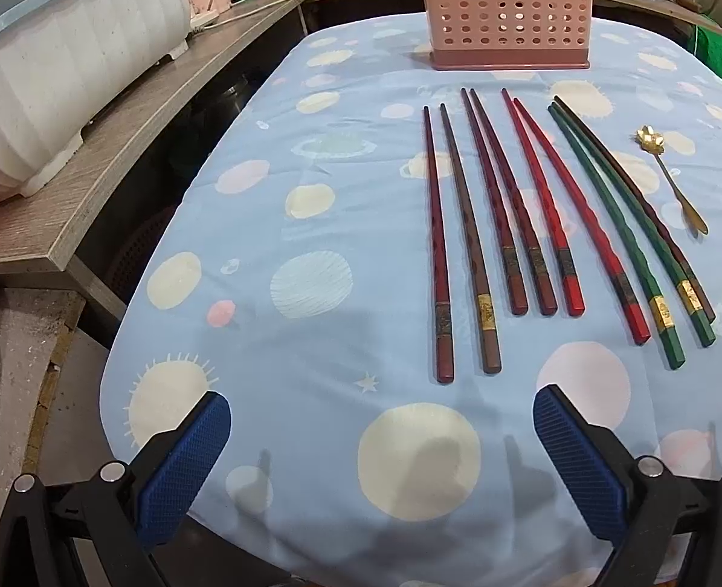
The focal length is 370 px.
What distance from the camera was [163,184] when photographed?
2.172 feet

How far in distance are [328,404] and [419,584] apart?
0.09m

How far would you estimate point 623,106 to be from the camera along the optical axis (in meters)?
0.25

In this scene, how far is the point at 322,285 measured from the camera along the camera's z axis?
206 millimetres

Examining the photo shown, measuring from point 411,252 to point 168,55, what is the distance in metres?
0.49

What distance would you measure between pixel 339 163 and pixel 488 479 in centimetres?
23.1

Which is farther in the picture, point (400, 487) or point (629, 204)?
point (629, 204)

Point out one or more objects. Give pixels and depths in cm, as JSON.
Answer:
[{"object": "gold spoon", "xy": [674, 180], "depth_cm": 19.4}, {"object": "pink perforated plastic utensil holder", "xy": [505, 23], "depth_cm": 27.8}]

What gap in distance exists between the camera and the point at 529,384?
0.496 ft

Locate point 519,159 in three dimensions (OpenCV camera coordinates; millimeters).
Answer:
(111, -94, 233)

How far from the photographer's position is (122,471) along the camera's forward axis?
68mm

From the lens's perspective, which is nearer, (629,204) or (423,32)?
(629,204)

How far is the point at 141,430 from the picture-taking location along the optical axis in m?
0.18

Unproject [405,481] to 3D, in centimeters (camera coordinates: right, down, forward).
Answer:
(1.8, 7.8, 14.0)

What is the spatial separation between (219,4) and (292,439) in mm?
866

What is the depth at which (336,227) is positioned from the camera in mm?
229

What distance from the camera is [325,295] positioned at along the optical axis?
20.2 centimetres

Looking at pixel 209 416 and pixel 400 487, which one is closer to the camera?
pixel 209 416
